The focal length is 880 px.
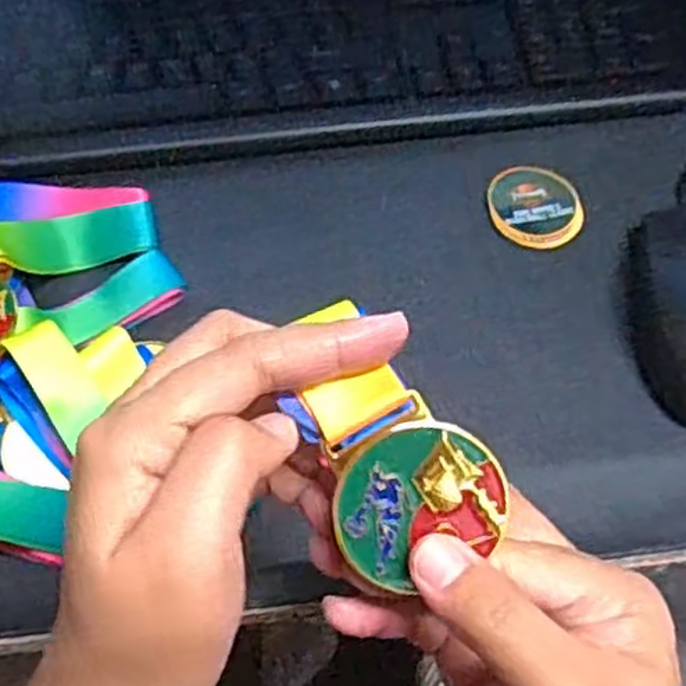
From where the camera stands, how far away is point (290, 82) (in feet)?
1.545

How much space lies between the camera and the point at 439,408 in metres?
0.396

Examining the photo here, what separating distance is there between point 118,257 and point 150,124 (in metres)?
0.080

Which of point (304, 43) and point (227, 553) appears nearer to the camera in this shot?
point (227, 553)

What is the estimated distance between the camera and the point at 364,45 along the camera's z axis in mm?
485

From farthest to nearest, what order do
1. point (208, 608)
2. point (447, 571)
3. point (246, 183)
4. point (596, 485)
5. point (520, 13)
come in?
point (520, 13) > point (246, 183) > point (596, 485) > point (447, 571) > point (208, 608)

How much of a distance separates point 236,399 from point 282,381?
0.043 ft

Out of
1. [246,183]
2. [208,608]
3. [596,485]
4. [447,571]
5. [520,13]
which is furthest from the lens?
[520,13]

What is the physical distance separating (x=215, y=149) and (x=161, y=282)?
0.273 ft

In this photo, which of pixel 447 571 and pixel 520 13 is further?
pixel 520 13

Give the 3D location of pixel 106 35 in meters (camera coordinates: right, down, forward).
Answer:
(-0.126, -0.161, 0.478)

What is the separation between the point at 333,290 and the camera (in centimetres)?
42.9

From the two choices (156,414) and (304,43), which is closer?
(156,414)

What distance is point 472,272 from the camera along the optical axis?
1.455 feet

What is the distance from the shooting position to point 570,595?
25.0 centimetres

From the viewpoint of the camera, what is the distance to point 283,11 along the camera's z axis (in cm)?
48.6

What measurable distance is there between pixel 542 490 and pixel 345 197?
176mm

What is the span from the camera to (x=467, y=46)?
1.624ft

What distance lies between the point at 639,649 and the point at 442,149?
0.298 m

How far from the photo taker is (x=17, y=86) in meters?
0.456

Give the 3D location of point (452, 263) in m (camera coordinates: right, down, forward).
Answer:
(0.052, -0.038, 0.444)

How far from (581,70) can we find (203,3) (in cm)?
20.4

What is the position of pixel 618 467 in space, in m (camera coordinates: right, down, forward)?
(0.118, 0.054, 0.388)
